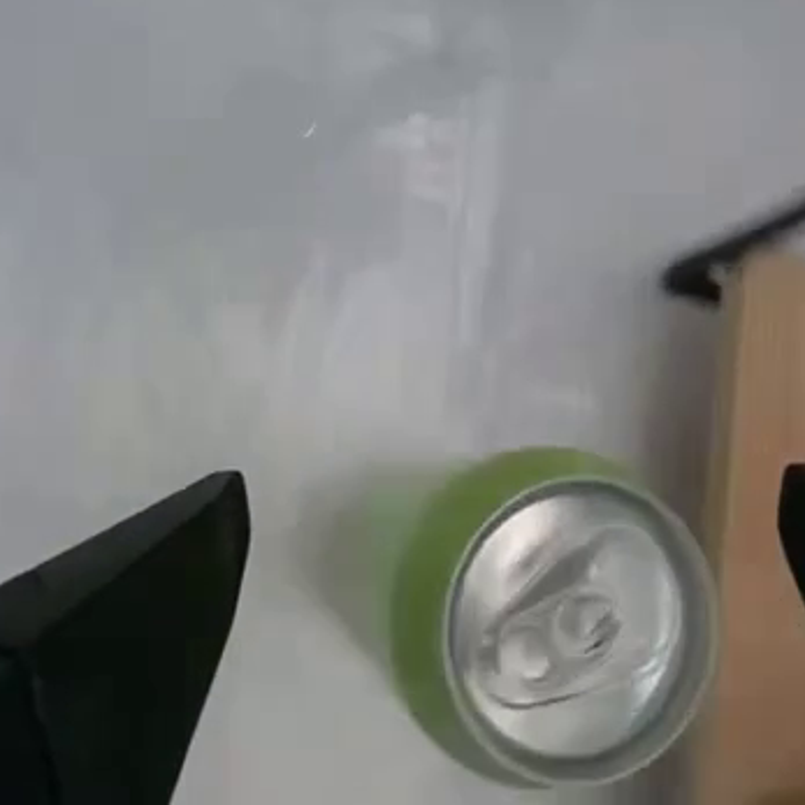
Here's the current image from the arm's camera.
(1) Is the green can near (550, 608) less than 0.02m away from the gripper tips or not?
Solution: no
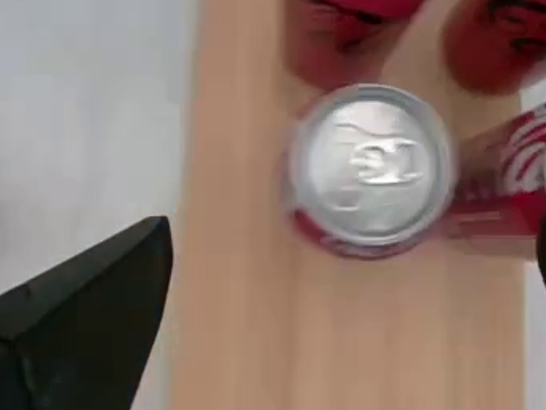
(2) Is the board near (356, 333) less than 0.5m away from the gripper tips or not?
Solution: yes
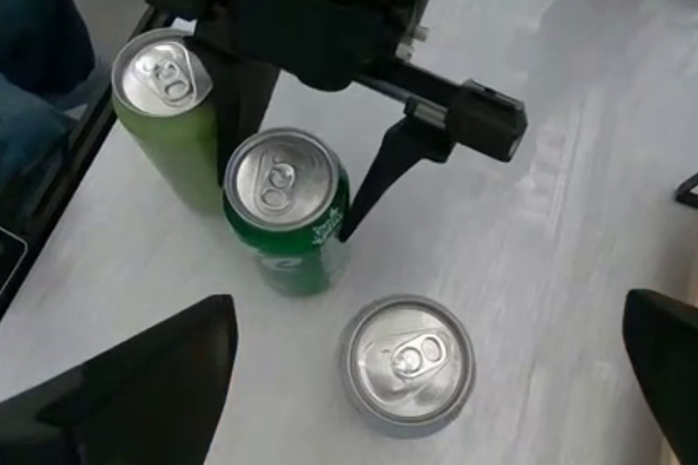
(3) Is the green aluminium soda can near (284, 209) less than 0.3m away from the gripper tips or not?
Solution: yes
